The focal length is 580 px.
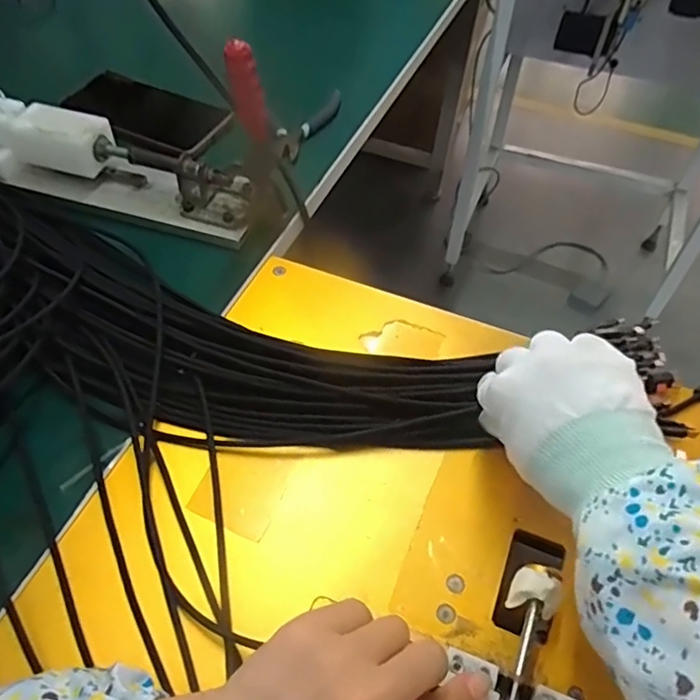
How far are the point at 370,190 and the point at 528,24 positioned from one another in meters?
0.600

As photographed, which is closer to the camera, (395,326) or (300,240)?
(395,326)

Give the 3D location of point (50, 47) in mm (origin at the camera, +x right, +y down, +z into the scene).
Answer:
(-437, -435, 890)

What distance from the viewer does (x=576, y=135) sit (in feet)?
7.350

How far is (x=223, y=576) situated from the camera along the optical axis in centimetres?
30.0

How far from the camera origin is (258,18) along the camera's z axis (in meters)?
1.488

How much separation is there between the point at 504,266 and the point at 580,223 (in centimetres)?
28.2

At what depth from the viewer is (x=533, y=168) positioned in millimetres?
1692

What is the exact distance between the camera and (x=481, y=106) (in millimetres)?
1215

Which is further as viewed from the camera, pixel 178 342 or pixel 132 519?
pixel 178 342

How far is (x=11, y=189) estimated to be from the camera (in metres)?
0.523

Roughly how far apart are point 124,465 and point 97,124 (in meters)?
0.299

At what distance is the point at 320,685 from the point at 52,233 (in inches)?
15.31

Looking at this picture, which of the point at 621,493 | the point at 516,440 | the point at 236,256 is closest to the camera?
the point at 621,493

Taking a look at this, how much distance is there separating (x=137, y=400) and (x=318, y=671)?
0.218 metres

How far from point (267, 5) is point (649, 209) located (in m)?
1.121

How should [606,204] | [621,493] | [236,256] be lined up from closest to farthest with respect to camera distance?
[621,493], [236,256], [606,204]

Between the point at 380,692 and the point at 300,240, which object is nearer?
the point at 380,692

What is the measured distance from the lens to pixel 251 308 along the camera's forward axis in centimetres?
43.6

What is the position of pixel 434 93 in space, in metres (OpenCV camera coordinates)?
(0.216, -0.645, 1.575)

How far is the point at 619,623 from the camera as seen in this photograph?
8.83 inches

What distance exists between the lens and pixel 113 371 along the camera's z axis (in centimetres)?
37.3

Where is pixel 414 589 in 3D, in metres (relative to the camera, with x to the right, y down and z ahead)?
(0.035, 0.132, 0.307)
